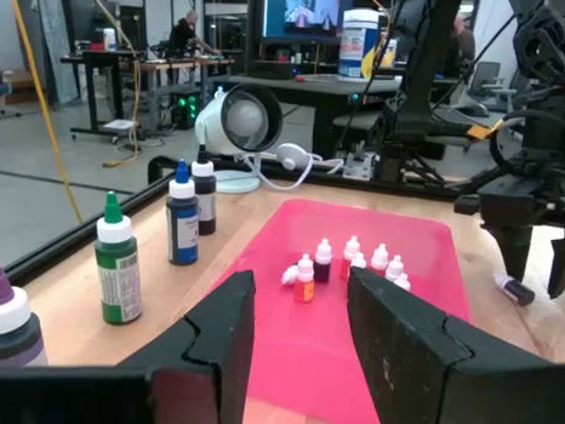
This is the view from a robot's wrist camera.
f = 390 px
The way the green-capped bottle must go, vertically in the frame, to land at the red tray at <308, 379> is down.
If the robot picked up the red tray at <308, 379>, it would carry it to the green-capped bottle by moving it to the left in the frame.
